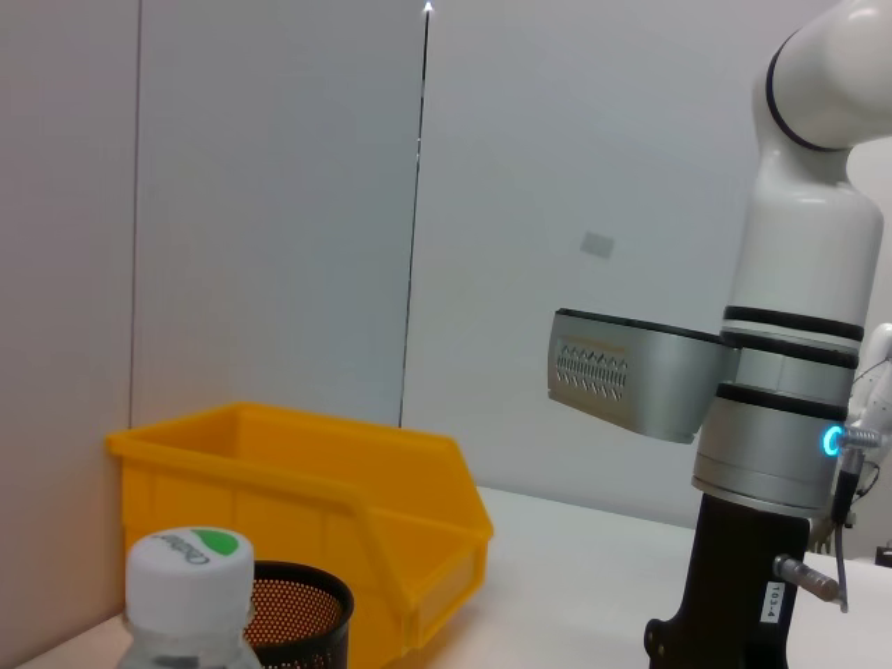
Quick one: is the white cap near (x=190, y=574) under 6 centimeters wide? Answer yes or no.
yes
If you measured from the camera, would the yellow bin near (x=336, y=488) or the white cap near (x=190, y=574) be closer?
the white cap
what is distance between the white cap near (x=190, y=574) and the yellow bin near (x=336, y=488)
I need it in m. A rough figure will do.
approx. 0.27 meters
